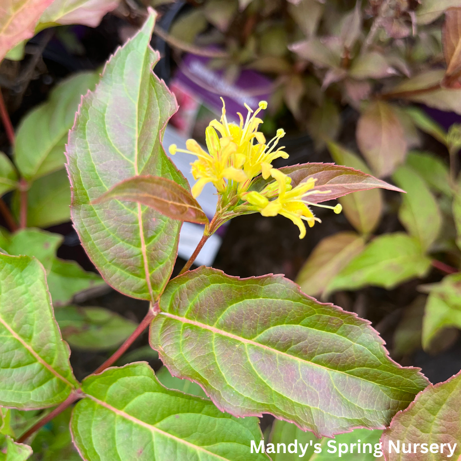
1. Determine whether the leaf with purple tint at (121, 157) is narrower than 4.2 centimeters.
Yes.
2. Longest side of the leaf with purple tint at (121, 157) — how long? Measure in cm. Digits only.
8.3
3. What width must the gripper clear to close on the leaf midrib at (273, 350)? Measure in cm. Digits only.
0.1
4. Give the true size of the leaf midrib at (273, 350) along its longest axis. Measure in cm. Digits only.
7.4
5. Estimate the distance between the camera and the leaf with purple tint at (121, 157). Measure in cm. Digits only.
17.0
